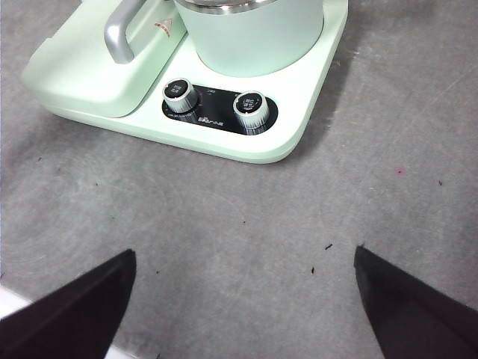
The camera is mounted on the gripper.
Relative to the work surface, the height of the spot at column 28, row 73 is 3.4 inches.
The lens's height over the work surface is 12.6 inches.
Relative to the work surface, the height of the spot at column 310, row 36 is 2.8 inches.
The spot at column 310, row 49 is 2.2 inches above the work surface.
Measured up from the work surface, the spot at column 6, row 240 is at 0.0 inches.
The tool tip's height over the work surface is 7.9 inches.
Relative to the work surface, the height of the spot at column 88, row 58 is 3.5 inches.
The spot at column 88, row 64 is 3.5 inches above the work surface.
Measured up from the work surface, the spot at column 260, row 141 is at 2.1 inches.
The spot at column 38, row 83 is 3.4 inches above the work surface.
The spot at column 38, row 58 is 3.4 inches above the work surface.
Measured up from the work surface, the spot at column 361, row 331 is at 0.0 inches.
